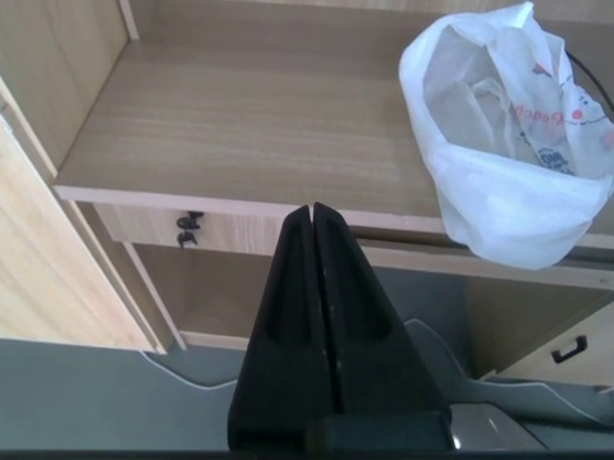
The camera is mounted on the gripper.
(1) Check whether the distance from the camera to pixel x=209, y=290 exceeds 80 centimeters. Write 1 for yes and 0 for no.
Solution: 1
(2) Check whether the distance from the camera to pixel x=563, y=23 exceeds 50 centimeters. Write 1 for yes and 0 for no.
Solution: 1
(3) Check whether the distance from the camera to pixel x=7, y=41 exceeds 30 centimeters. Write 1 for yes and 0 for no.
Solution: 1
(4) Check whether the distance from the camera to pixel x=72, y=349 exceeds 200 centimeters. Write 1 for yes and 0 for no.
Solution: 0
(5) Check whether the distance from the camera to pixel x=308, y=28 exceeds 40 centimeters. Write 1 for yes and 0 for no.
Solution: 1
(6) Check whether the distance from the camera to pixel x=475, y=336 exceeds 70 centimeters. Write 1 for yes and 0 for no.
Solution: 1
